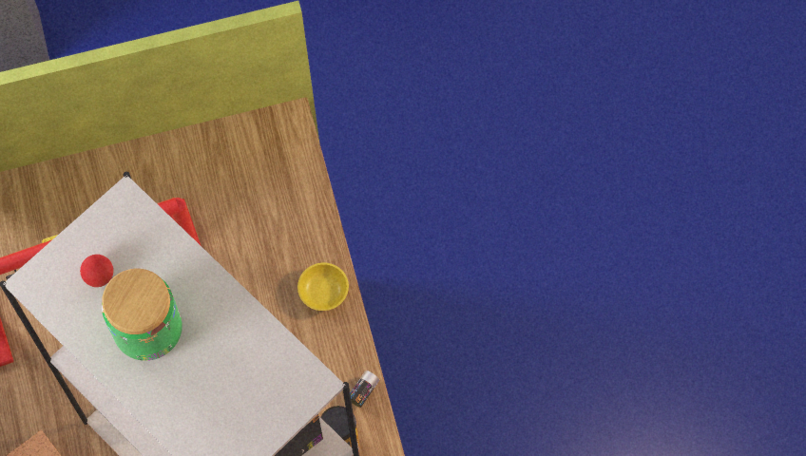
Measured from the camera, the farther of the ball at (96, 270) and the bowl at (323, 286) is the bowl.
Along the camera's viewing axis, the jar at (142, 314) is 2.25 meters out.
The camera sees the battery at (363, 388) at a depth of 2.92 meters.
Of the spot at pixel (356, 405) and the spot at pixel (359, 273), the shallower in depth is the spot at pixel (356, 405).
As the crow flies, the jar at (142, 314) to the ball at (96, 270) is 0.13 meters.
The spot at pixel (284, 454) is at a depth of 2.54 meters.
